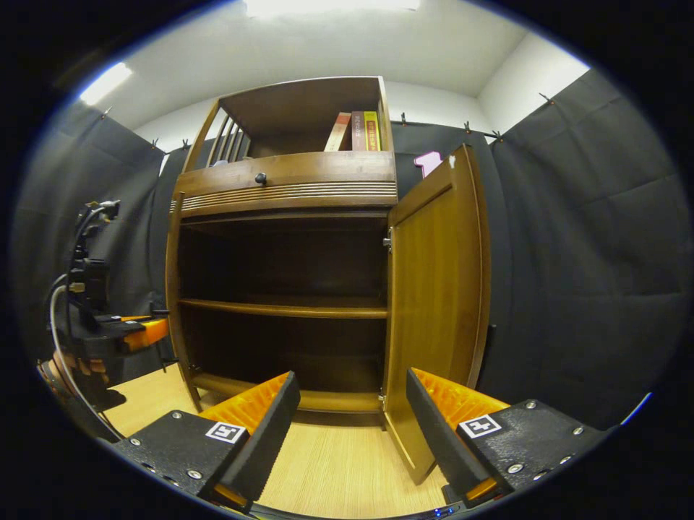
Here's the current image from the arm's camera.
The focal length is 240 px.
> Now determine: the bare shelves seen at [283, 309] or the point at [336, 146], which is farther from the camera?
The point at [336, 146]
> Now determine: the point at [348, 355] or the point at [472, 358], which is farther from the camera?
The point at [348, 355]
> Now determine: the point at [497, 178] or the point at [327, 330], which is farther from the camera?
The point at [497, 178]
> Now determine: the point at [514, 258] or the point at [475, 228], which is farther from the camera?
The point at [514, 258]
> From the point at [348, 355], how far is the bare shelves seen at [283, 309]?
44 centimetres
